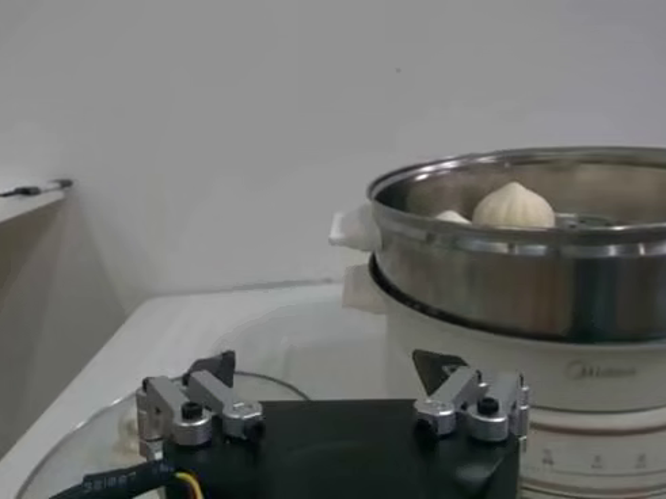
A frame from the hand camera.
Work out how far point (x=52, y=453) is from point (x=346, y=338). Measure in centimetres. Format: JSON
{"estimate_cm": 35.5}
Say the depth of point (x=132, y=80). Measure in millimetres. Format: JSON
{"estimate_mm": 666}
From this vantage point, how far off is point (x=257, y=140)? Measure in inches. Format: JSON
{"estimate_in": 27.3}
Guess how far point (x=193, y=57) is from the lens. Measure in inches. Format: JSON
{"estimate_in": 25.7}
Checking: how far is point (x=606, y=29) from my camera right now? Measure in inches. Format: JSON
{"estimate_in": 24.6}
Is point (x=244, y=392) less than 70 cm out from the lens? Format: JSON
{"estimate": true}
